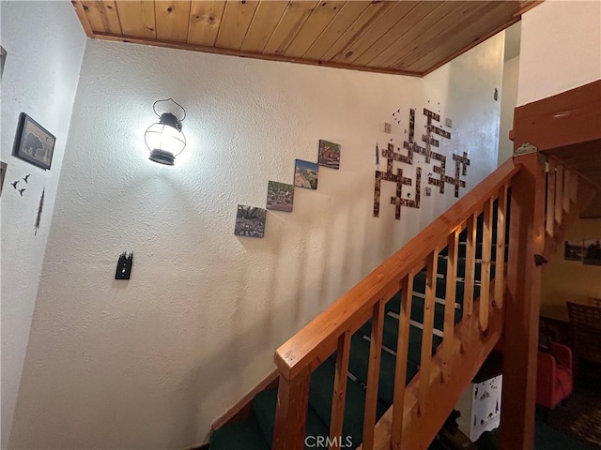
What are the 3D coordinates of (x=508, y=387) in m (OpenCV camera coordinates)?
(1.06, 0.83, 1.37)

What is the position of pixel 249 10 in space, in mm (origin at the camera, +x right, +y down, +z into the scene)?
(-259, -1084, 1355)

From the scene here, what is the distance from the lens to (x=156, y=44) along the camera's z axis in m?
1.52

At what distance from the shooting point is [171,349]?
59.9 inches

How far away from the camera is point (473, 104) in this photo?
111 inches

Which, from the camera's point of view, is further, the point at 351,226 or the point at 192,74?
the point at 351,226

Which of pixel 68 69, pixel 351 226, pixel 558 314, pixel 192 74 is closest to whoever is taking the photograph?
pixel 68 69

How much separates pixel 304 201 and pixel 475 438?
203 cm

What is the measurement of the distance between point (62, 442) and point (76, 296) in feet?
2.32

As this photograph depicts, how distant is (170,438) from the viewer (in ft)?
4.95

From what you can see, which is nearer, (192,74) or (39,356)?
(39,356)

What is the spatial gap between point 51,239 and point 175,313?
0.70m

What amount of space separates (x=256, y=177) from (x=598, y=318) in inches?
127

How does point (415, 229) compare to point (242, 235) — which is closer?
point (242, 235)

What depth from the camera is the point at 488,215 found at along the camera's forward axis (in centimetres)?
134

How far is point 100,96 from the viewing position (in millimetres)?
1404

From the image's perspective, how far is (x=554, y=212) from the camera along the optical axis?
160cm

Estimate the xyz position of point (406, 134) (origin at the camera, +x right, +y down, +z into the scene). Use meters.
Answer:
(0.91, -0.78, 2.32)

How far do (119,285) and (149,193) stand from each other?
52 cm

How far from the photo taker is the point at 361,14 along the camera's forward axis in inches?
57.6

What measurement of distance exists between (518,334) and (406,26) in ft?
6.00

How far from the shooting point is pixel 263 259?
1747 millimetres

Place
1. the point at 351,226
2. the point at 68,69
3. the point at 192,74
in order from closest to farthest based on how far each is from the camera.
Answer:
the point at 68,69, the point at 192,74, the point at 351,226
